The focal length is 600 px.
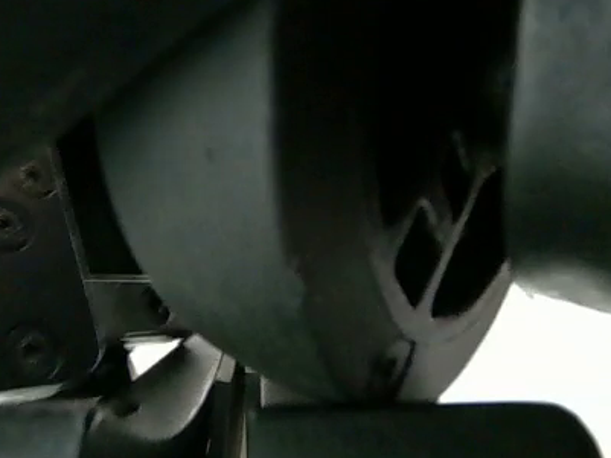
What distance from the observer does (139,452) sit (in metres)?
0.04

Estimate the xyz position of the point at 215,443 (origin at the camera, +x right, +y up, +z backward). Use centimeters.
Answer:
(-0.7, -1.7, -4.9)

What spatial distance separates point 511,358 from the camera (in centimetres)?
24.4

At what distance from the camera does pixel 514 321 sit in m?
0.25

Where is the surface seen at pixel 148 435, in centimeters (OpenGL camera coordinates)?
(-1.1, -1.5, -4.4)

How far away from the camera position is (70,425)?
32 mm

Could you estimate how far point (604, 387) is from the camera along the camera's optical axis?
21.6 cm

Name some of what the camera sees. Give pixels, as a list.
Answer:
- grey round housing (238, 215)

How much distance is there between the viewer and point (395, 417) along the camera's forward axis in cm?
3.3

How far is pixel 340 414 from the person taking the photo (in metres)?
0.03

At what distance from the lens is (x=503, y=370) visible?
24.2 cm
